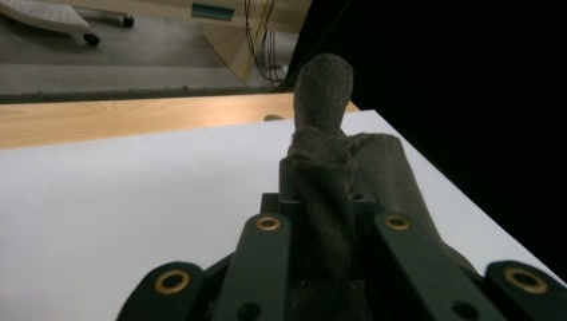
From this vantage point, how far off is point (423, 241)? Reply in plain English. I'd say 67mm.
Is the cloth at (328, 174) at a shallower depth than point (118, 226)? yes
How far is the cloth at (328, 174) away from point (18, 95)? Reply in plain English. Around 1447mm, point to point.
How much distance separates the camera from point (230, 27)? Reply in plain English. Estimated at 1584mm.
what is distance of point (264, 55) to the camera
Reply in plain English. 1750mm.
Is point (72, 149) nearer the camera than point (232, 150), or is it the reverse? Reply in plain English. point (72, 149)
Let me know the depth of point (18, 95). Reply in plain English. 1085mm or so.
